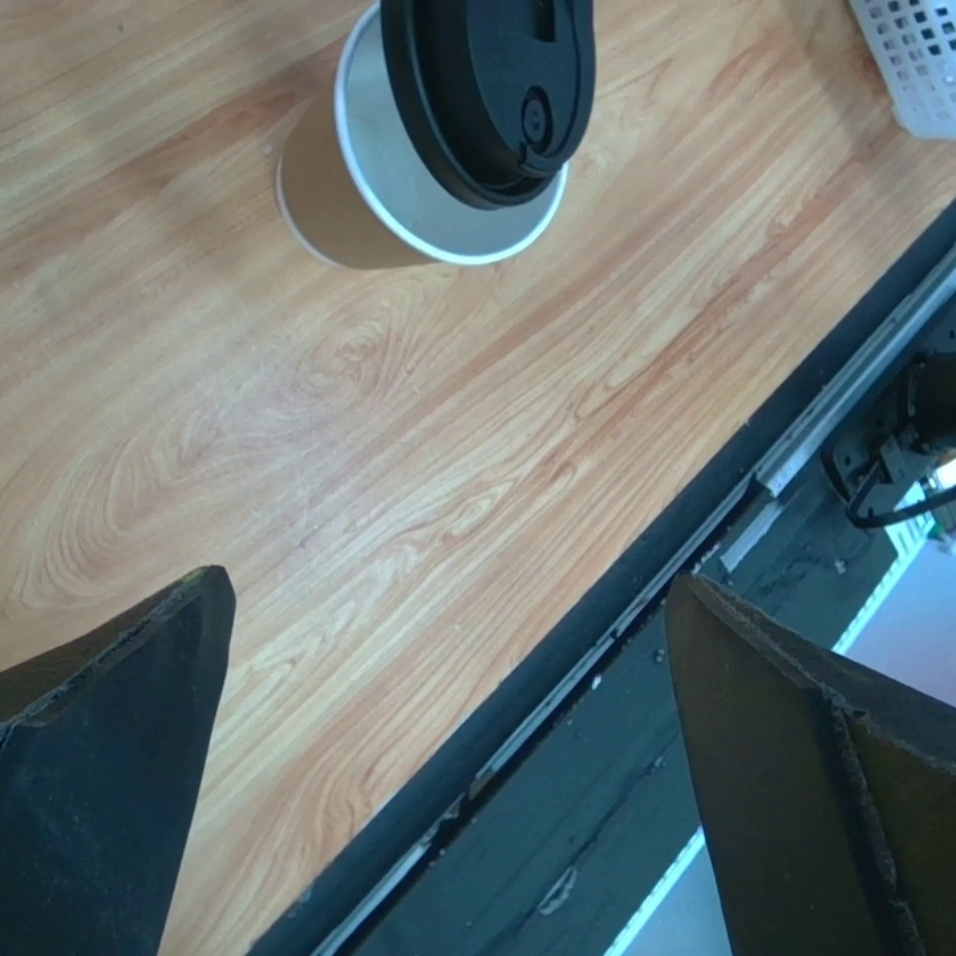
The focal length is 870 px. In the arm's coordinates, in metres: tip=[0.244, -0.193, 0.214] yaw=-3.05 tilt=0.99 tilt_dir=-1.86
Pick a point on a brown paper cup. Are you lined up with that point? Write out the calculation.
Brown paper cup: pixel (340, 199)
Going straight down, the gripper lands at: (180, 537)
Error right in the image ≈ 0.035 m
Error up in the image ≈ 0.114 m
Image right, in the arm's axes = (cos(yaw), sin(yaw)) = (cos(-3.05), sin(-3.05)) = (-0.996, -0.091)
Image up, in the arm's axes = (-sin(yaw), cos(yaw)) = (0.091, -0.996)
Move = error right * image right + error up * image up = 0.035 * (-0.996, -0.091) + 0.114 * (0.091, -0.996) = (-0.024, -0.117) m
Target = tip + move = (0.244, -0.193) + (-0.024, -0.117) = (0.220, -0.310) m
Distance to move = sqrt((-0.024)^2 + (-0.117)^2) = 0.119 m
Lined up (within 0.02 m)? 0.119 >= 0.02, so no
